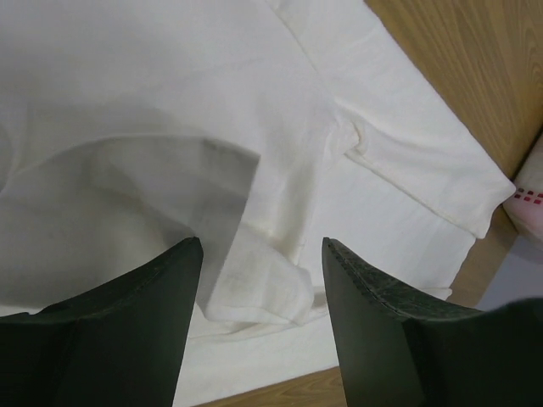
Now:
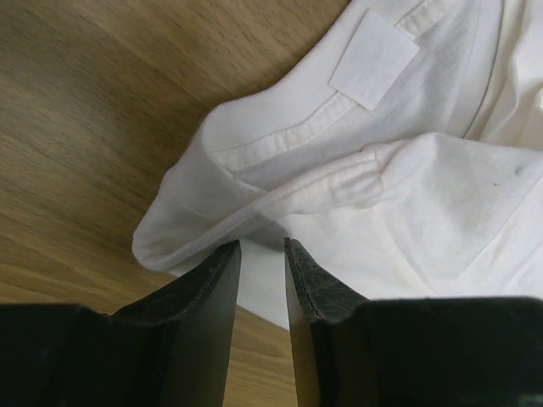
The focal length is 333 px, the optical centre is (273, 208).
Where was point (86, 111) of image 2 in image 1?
out of view
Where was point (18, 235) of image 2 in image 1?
out of view
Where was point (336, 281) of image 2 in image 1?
on the gripper
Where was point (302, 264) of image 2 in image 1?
on the gripper
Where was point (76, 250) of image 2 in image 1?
out of view
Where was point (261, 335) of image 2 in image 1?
out of view
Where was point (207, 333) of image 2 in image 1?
on the gripper
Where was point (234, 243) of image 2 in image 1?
on the gripper
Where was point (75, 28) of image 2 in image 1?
out of view
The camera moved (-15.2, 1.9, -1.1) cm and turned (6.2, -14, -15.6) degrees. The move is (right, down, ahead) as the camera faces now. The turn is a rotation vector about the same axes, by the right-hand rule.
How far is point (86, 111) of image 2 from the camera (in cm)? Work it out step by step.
Same point in image 1: out of view, so can't triangulate
Depth by eye: about 11.1 cm
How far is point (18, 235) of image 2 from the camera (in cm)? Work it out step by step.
Same point in image 1: out of view, so can't triangulate
Depth by eye: about 12.1 cm
